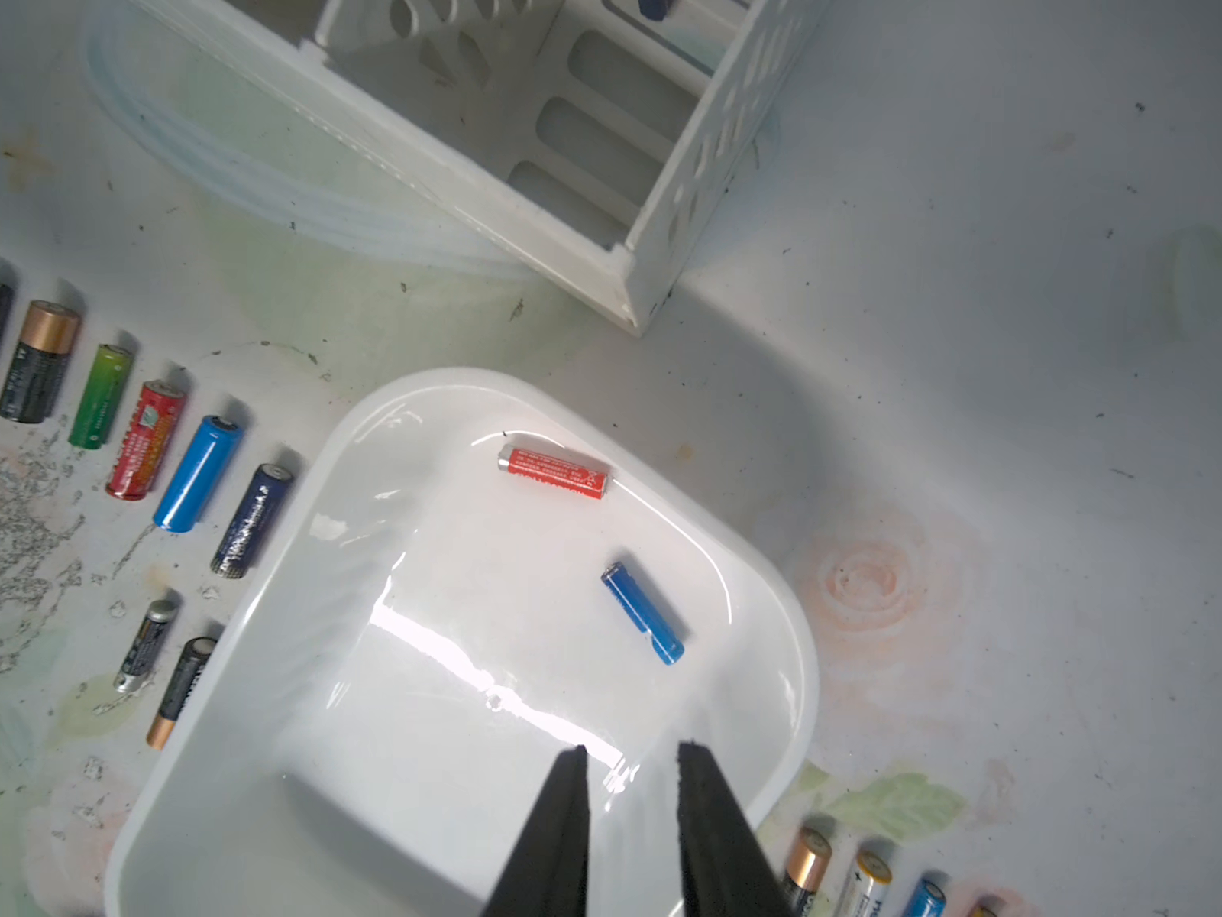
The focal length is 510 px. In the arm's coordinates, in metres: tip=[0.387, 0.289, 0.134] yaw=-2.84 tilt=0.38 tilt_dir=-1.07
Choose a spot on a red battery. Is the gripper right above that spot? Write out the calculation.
Red battery: pixel (163, 399)
Going straight down, the gripper lands at: (641, 573)
Error right in the image: about -0.202 m
Error up in the image: about 0.065 m
Image right, in the arm's axes = (cos(yaw), sin(yaw)) = (cos(-2.84), sin(-2.84)) = (-0.955, -0.297)
Image up, in the arm's axes = (-sin(yaw), cos(yaw)) = (0.297, -0.955)
Move = error right * image right + error up * image up = -0.202 * (-0.955, -0.297) + 0.065 * (0.297, -0.955) = (0.212, -0.002) m
Target = tip + move = (0.387, 0.289) + (0.212, -0.002) = (0.599, 0.287) m
Length of the move = sqrt(0.212^2 + (-0.002)^2) = 0.212 m
Lined up (within 0.02 m)? 0.212 >= 0.02, so no
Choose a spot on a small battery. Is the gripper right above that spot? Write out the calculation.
Small battery: pixel (269, 485)
Going straight down, the gripper lands at: (641, 573)
Error right in the image: about -0.158 m
Error up in the image: about 0.032 m
Image right, in the arm's axes = (cos(yaw), sin(yaw)) = (cos(-2.84), sin(-2.84)) = (-0.955, -0.297)
Image up, in the arm's axes = (-sin(yaw), cos(yaw)) = (0.297, -0.955)
Move = error right * image right + error up * image up = -0.158 * (-0.955, -0.297) + 0.032 * (0.297, -0.955) = (0.160, 0.016) m
Target = tip + move = (0.387, 0.289) + (0.160, 0.016) = (0.547, 0.305) m
Length of the move = sqrt(0.160^2 + 0.016^2) = 0.161 m
Lined up (within 0.02 m)? 0.161 >= 0.02, so no
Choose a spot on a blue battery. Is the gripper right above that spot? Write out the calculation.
Blue battery: pixel (213, 444)
Going straight down, the gripper lands at: (641, 573)
Error right in the image: about -0.179 m
Error up in the image: about 0.048 m
Image right, in the arm's axes = (cos(yaw), sin(yaw)) = (cos(-2.84), sin(-2.84)) = (-0.955, -0.297)
Image up, in the arm's axes = (-sin(yaw), cos(yaw)) = (0.297, -0.955)
Move = error right * image right + error up * image up = -0.179 * (-0.955, -0.297) + 0.048 * (0.297, -0.955) = (0.185, 0.007) m
Target = tip + move = (0.387, 0.289) + (0.185, 0.007) = (0.572, 0.296) m
Length of the move = sqrt(0.185^2 + 0.007^2) = 0.185 m
Lined up (within 0.02 m)? 0.185 >= 0.02, so no
